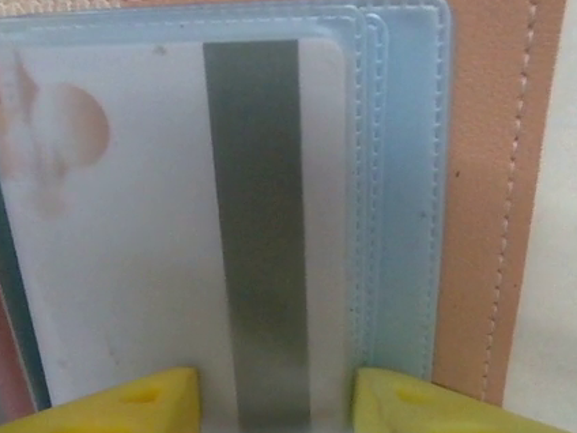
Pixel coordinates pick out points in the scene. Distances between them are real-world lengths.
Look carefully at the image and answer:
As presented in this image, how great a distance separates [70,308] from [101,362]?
0.041 ft

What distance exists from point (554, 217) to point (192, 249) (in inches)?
2.29

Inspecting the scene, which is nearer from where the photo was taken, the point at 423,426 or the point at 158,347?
the point at 423,426

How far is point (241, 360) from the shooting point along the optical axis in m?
0.097

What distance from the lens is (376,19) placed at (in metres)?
0.075

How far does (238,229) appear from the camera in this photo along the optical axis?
8.8 centimetres

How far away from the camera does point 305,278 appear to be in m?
0.090

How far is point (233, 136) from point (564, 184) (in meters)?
0.051

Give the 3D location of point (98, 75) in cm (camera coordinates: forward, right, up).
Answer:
(8.2, -3.0, 2.2)

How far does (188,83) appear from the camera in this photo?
80 millimetres

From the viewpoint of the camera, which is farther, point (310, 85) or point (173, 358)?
point (173, 358)

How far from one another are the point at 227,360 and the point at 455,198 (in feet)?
0.161

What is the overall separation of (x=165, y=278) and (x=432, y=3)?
6.1 centimetres

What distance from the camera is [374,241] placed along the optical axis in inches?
3.40

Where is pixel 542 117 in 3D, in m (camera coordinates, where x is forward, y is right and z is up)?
(0.078, 0.037, 0.014)

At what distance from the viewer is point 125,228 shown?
0.298 ft

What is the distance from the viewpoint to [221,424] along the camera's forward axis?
10.4 centimetres

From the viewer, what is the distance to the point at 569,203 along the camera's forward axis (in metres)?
0.083

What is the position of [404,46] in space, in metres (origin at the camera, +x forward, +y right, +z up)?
(0.076, 0.017, 0.024)
